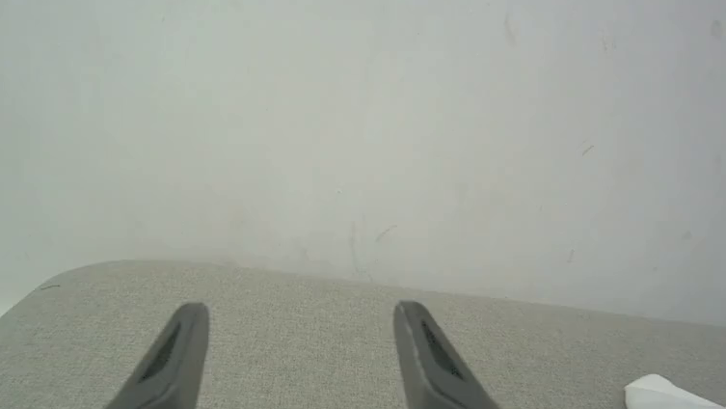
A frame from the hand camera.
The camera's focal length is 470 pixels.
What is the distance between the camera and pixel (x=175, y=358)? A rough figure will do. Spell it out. Three inches.
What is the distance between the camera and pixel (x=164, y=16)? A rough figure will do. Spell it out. Nineteen inches.
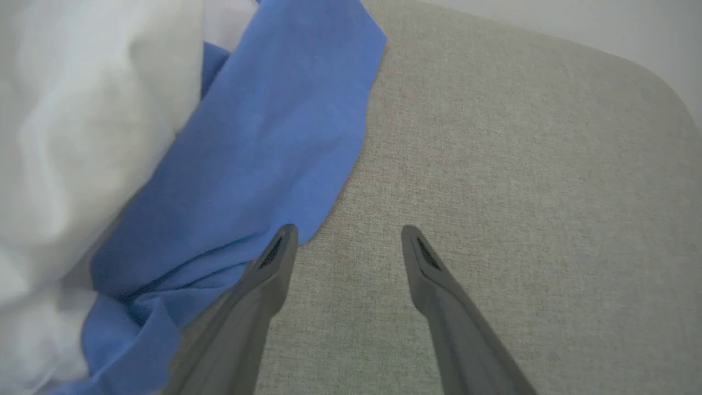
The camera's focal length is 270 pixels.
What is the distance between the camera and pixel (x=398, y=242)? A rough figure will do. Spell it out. Six inches.
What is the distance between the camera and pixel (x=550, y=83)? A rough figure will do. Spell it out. Ten inches.
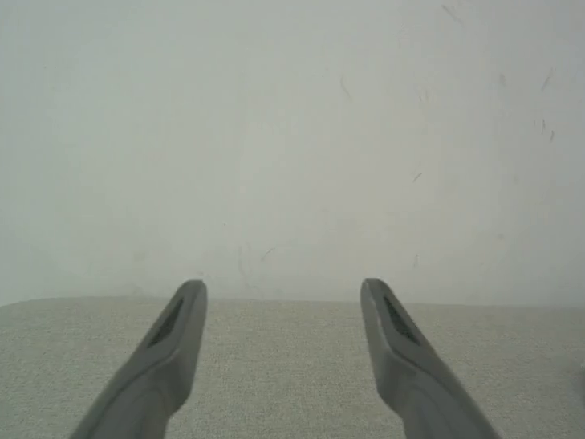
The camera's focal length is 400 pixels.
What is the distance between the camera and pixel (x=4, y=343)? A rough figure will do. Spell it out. Fourteen inches.
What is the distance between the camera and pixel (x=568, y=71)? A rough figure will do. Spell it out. Twenty inches.
